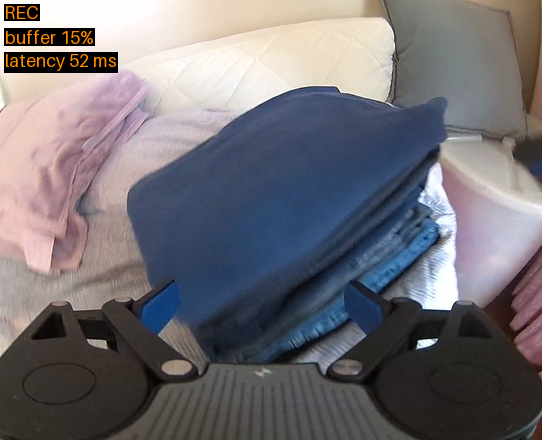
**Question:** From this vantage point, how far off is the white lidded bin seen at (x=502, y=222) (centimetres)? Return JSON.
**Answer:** {"result_cm": 45.8}

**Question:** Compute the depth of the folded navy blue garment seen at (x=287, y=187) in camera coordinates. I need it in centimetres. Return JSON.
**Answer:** {"result_cm": 22.3}

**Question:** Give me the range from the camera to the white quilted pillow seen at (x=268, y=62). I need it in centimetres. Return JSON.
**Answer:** {"result_cm": 58.5}

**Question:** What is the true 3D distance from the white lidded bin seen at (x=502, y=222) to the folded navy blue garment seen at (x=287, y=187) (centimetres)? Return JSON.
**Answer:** {"result_cm": 51.7}

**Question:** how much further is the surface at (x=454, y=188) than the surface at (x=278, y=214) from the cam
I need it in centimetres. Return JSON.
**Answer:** {"result_cm": 30.8}

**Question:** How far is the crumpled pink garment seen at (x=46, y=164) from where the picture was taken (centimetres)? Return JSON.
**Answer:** {"result_cm": 43.1}

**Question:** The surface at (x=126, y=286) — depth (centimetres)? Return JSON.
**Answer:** {"result_cm": 43.9}

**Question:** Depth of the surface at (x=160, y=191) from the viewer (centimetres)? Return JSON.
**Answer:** {"result_cm": 27.6}

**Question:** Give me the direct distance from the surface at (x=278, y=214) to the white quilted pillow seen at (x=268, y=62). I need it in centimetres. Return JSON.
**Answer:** {"result_cm": 50.7}

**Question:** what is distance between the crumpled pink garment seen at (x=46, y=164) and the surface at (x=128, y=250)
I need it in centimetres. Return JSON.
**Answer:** {"result_cm": 24.5}

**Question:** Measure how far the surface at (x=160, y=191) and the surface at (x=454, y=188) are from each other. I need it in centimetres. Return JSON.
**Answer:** {"result_cm": 55.1}

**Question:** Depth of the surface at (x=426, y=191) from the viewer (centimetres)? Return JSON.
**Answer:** {"result_cm": 43.7}

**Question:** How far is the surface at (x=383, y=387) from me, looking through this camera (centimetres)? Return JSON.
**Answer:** {"result_cm": 5.2}

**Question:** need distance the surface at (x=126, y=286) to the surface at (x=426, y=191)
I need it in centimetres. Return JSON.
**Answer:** {"result_cm": 52.5}

